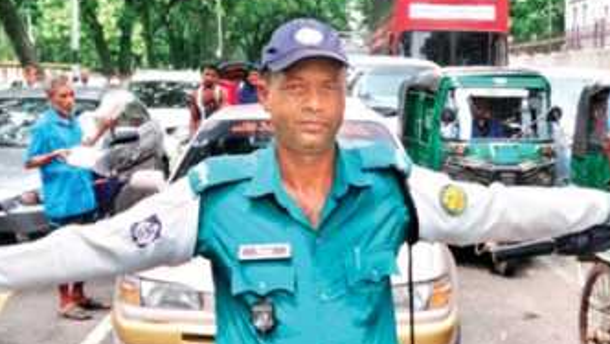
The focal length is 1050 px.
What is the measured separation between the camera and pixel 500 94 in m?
10.7

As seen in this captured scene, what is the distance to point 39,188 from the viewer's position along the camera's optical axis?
8.98m

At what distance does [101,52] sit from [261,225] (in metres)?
27.1

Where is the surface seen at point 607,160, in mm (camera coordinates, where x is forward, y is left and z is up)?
(9567, -2761, 101)

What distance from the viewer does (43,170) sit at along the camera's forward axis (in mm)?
7517

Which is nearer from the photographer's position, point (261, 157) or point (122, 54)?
point (261, 157)

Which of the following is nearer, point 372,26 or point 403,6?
point 403,6

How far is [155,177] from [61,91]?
1.63 meters

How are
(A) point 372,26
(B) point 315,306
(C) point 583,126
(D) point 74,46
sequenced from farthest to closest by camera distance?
(A) point 372,26 → (D) point 74,46 → (C) point 583,126 → (B) point 315,306

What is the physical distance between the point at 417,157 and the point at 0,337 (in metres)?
5.57

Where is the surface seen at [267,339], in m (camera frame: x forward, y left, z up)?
(2.31, 0.08, -0.37)

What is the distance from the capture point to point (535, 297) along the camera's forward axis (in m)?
8.47

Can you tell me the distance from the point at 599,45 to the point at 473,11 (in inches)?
593

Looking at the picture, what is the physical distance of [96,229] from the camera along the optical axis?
8.00 feet

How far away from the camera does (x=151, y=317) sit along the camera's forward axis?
5.04m

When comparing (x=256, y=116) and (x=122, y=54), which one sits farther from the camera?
(x=122, y=54)

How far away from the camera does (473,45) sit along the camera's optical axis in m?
20.9

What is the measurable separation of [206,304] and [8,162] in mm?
5181

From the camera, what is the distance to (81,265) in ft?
7.92

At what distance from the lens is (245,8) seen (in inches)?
1524

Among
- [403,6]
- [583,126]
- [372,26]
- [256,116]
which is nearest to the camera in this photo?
[256,116]

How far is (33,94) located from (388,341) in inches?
374

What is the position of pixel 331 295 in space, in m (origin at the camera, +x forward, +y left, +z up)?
(2.32, -0.06, -0.27)
